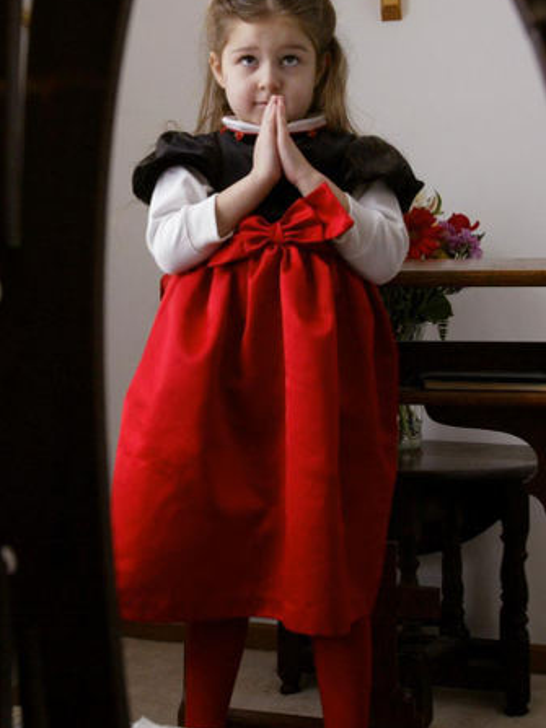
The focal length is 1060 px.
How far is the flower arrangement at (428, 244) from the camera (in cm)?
171.3
